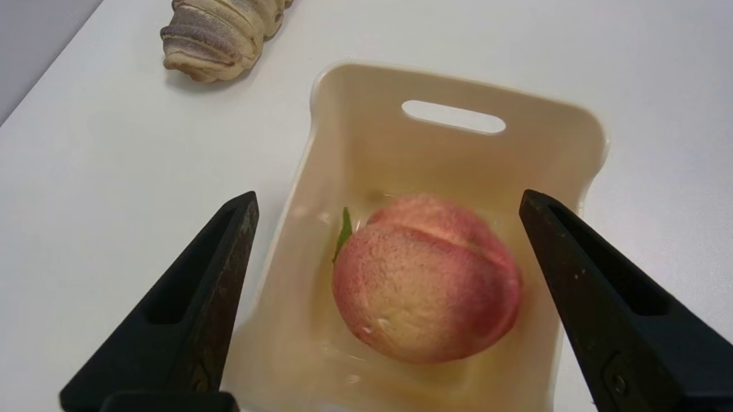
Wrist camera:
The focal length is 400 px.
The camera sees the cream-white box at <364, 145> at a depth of 19.2 cm.
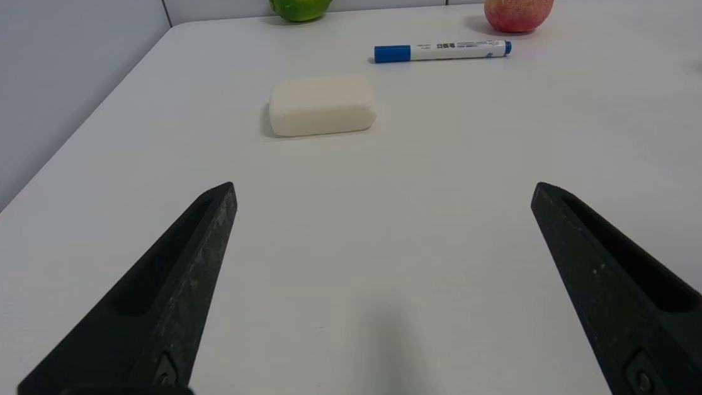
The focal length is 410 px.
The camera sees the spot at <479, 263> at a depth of 22.3 cm.
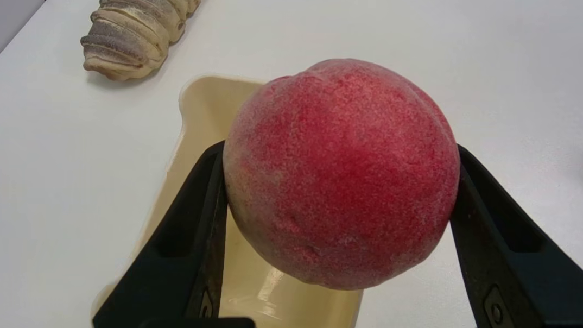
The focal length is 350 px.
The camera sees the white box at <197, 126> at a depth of 17.5 cm.
